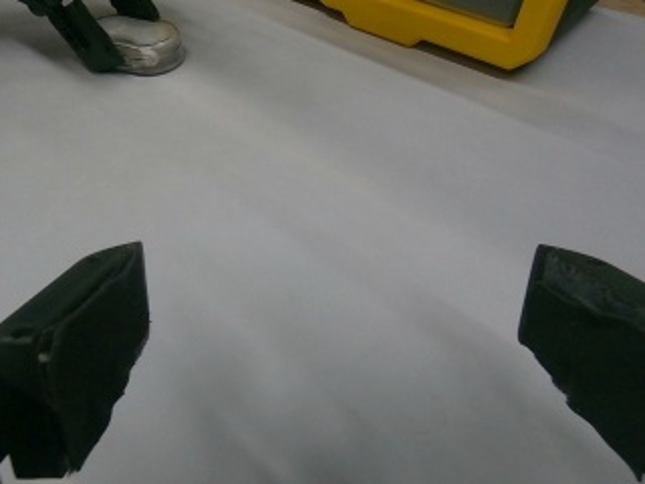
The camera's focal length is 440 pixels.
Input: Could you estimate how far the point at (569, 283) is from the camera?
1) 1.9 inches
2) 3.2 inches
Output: 2
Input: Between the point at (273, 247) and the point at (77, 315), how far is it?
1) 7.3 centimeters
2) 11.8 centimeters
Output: 2
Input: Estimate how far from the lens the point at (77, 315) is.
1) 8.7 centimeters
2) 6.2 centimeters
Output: 2
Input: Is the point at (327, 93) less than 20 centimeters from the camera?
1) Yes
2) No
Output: 2
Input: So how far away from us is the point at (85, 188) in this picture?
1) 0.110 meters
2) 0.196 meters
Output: 2
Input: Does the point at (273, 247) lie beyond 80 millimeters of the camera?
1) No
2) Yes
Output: 2
